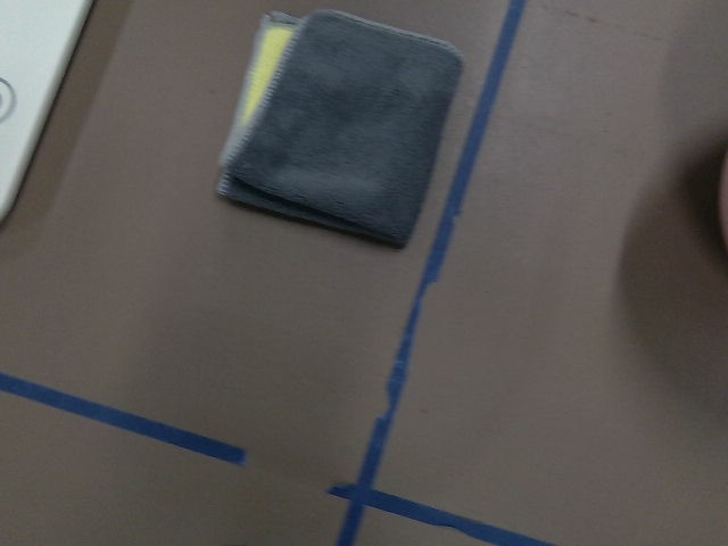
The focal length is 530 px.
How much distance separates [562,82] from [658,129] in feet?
0.220

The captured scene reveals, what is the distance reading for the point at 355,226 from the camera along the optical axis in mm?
319

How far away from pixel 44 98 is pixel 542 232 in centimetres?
32.4

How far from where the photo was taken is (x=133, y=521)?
0.308 meters

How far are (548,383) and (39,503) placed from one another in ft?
1.021

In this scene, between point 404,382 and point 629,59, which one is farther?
point 629,59

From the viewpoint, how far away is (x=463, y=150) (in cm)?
33.1

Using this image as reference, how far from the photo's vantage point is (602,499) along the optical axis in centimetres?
31.0

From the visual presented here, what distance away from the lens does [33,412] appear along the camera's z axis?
31.5 centimetres

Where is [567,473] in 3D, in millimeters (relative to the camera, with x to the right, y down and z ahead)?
(119, 120, 311)

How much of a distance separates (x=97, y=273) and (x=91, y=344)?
0.043m

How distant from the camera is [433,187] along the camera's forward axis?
1.077 ft

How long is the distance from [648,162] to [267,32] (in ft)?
0.835

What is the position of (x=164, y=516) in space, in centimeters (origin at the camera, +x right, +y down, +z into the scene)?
(-11.8, 14.5, 30.9)

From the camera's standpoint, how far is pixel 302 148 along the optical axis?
316mm

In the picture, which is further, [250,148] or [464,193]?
[464,193]

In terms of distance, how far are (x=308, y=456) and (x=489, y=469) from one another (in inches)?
4.22

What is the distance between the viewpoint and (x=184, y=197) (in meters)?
0.328

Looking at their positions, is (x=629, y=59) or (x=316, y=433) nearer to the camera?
(x=316, y=433)

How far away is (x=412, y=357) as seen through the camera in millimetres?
318

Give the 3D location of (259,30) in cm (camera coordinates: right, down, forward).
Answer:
(-6.8, -15.6, 33.9)
